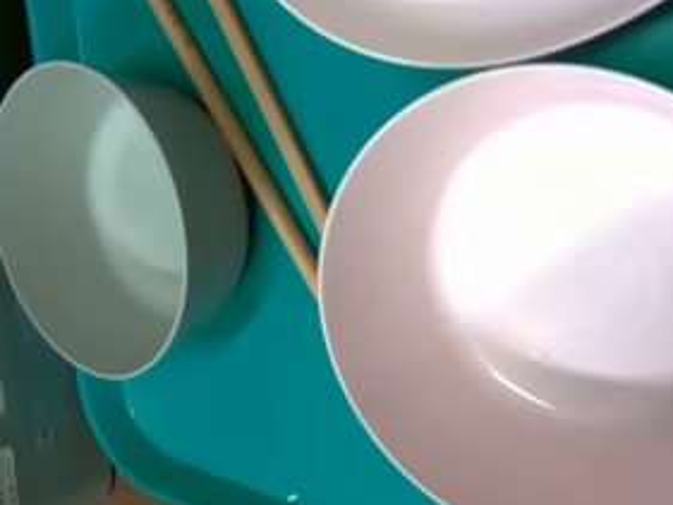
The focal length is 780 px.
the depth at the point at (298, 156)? about 0.270 m
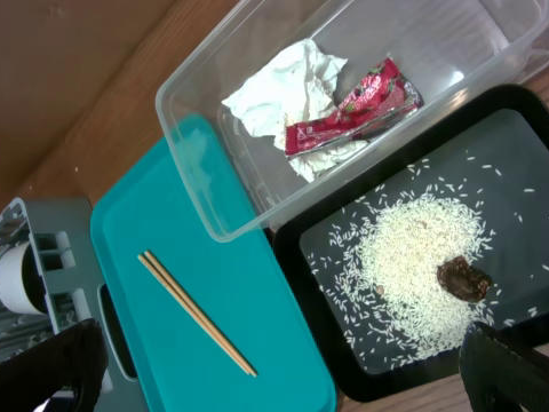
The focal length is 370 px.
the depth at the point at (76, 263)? about 0.571 m
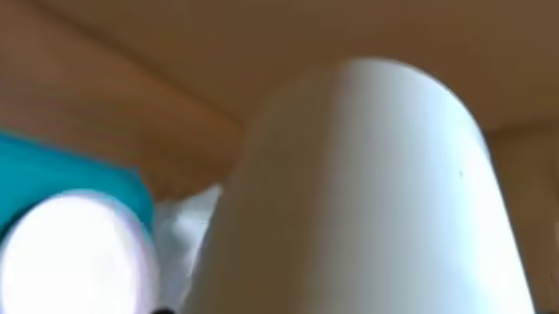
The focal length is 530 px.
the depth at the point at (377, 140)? about 0.095 m
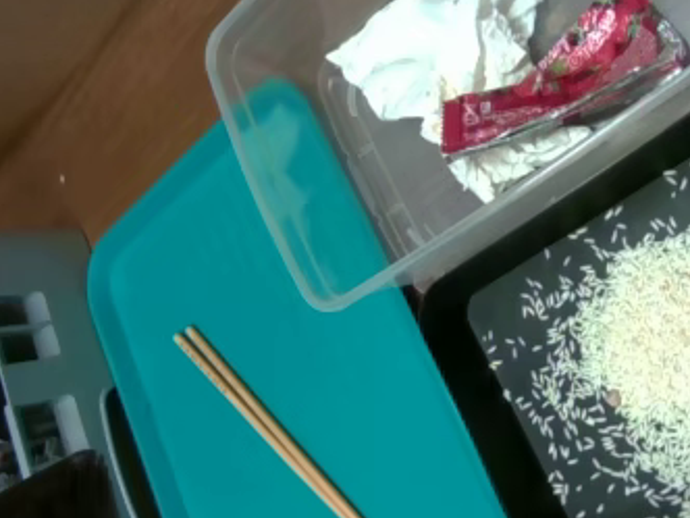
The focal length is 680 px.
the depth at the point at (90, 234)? about 0.668 m
